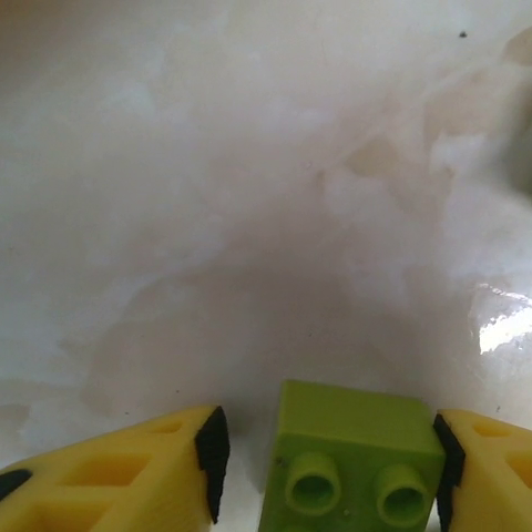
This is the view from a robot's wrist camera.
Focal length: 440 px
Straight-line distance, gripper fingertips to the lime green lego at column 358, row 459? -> about 1.8 centimeters
